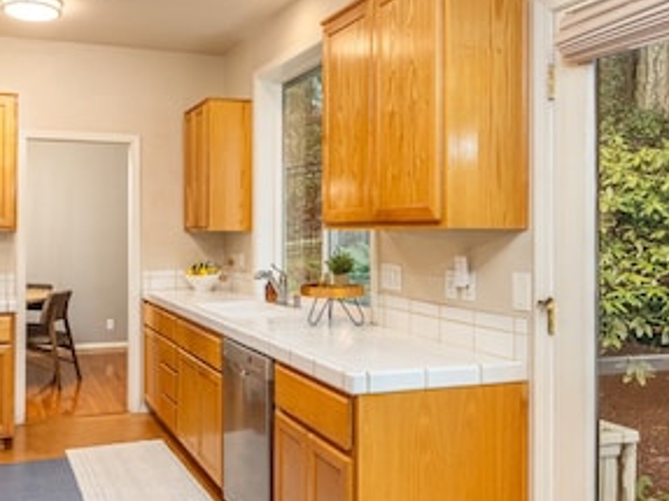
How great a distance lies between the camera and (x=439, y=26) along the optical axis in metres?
2.32

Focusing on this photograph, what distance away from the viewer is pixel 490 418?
7.92 ft

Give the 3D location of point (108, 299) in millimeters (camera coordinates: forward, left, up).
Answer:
(7671, 2560, -550)

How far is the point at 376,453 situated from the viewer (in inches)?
87.6

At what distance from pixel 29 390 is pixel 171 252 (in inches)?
73.5

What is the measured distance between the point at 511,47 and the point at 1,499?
3135mm

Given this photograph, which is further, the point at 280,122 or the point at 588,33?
the point at 280,122

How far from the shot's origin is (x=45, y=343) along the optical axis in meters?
5.98

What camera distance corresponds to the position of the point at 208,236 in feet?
17.7

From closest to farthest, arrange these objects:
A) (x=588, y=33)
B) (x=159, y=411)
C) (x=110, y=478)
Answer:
(x=588, y=33) < (x=110, y=478) < (x=159, y=411)

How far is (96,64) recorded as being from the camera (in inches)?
195

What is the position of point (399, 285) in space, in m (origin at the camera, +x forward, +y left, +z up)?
(3.20, -0.27, -0.15)

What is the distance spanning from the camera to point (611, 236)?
2212mm

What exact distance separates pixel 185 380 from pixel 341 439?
1.95 metres

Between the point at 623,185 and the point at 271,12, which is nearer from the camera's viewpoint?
the point at 623,185

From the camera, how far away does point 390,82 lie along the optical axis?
259 centimetres

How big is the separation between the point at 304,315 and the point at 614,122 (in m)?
2.06

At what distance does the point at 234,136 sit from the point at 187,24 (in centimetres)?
80

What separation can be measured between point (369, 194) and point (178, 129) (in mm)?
2961

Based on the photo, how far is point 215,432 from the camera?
11.5ft

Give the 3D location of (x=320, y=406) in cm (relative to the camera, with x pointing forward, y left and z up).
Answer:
(240, 6, -52)

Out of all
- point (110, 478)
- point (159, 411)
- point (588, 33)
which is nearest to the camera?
point (588, 33)

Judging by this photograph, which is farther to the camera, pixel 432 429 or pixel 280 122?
pixel 280 122
